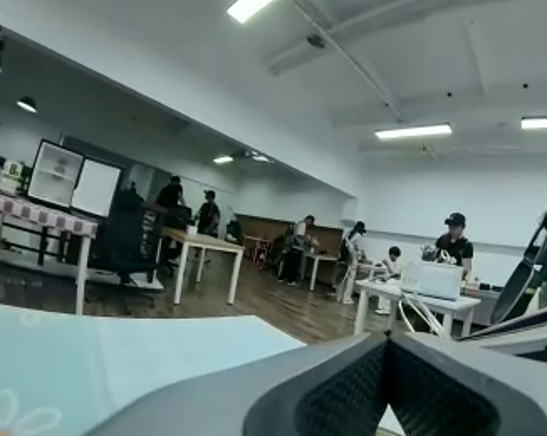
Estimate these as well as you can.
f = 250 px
distance from the point at 405,185 to the point at 485,67 (centimetres)? A rough figure will do. 261 centimetres
Can you tell me which is farther away, the point at 487,46 or the point at 244,39? the point at 244,39
Given 200 centimetres, is the point at 299,317 nearer the camera than that? nope
Okay, how far behind the point at 485,67 does the point at 443,145 sit (centimetres)? A rough figure will do. 150 centimetres
Compute the depth of the point at 386,140 in camera coordinates. [centimetres] A rough figure will do. 437 centimetres
At what distance from the camera does the point at 405,185 appear (centimetres)? A rough figure will do. 424 centimetres
